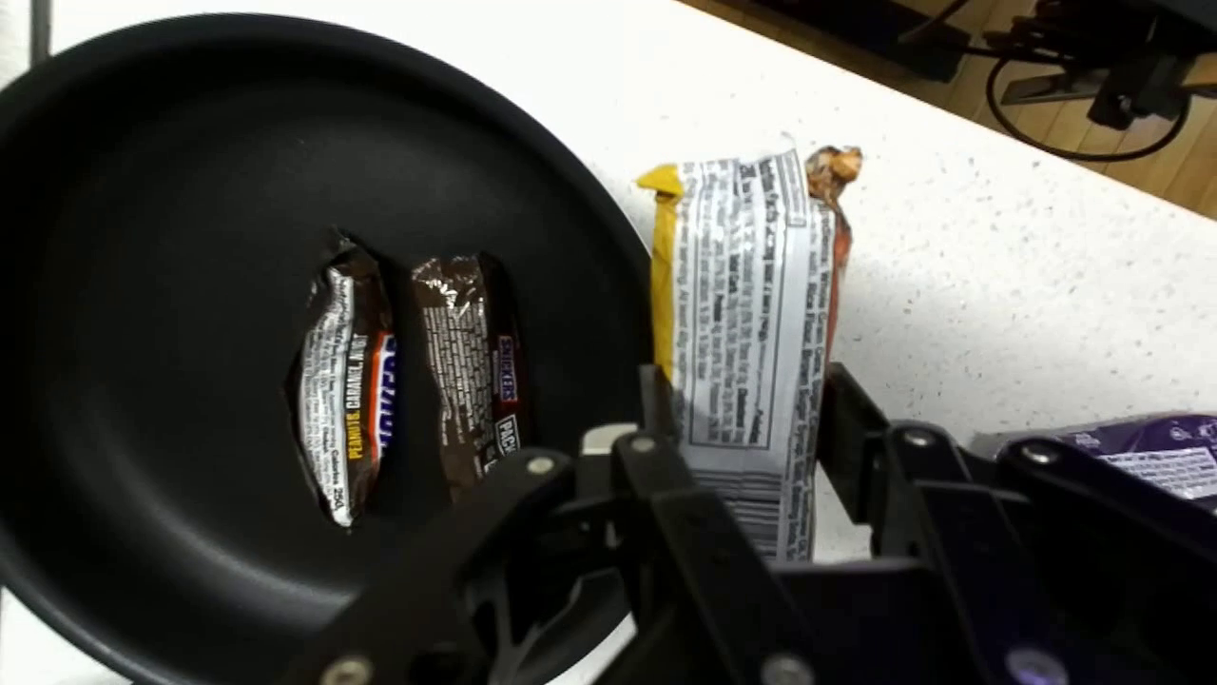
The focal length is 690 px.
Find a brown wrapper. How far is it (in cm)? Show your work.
Pixel: (462, 288)
Opposite edges: (435, 381), (524, 366)
Apparent size = √((524 - 435)² + (381 - 366)²) = 90 px
Real size ≈ 3.8 cm
Depth = focal length · real size / apparent size = 690 · 3.8 / 90 = 29.1 cm
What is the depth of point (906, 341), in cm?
30.5
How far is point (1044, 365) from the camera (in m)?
0.310
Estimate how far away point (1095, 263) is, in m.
0.295
